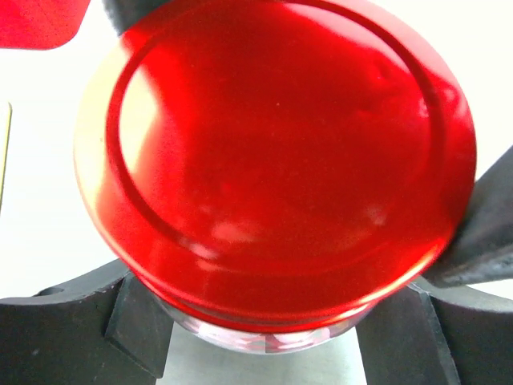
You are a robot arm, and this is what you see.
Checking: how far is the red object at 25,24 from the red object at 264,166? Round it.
10 inches
